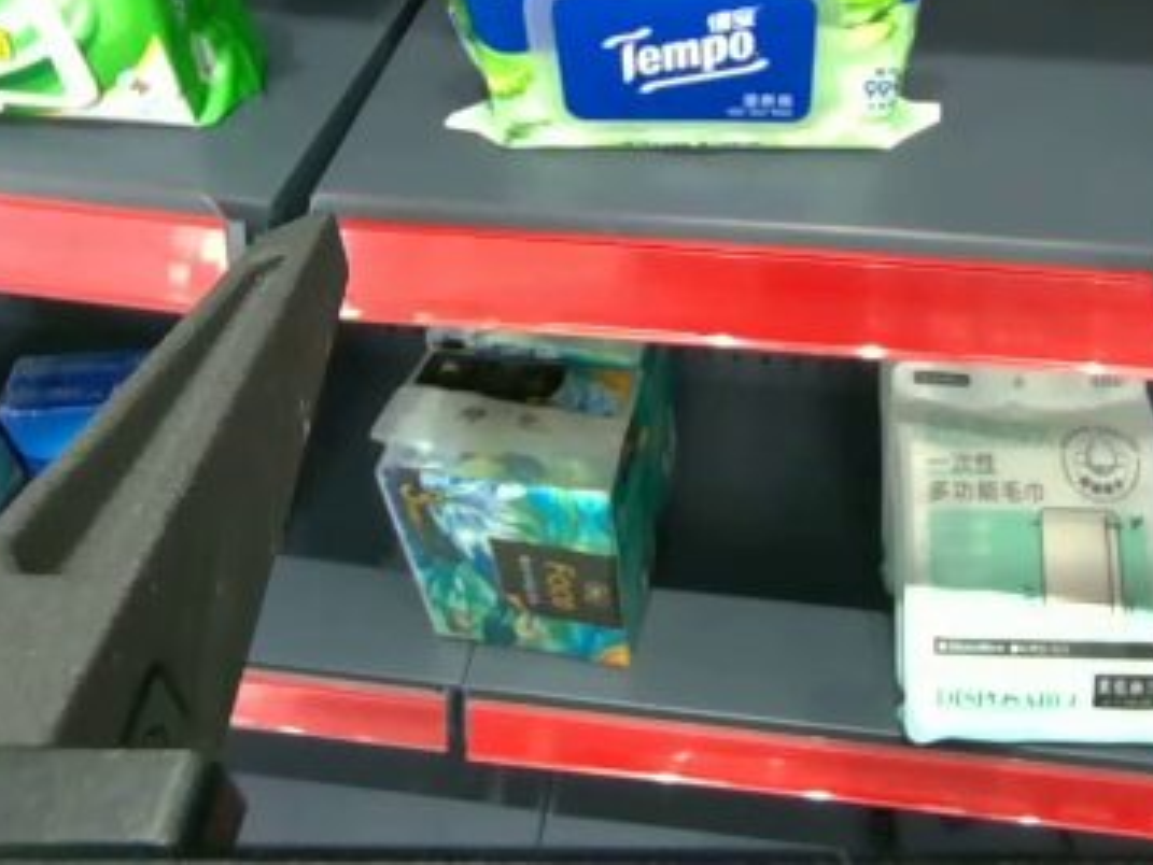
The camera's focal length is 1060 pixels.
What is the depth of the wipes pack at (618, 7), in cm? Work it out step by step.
Real size ≈ 17.2 cm
Opposite edges: (451, 9), (919, 6)
Size in pixels = √((919 − 451)² + (9 − 6)²) = 468 px
Distance = focal length × real size / size in pixels = 1060 × 17.2 / 468 = 39.0 cm
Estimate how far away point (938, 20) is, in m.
0.503
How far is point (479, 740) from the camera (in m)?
0.669
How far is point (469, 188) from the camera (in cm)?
40.7
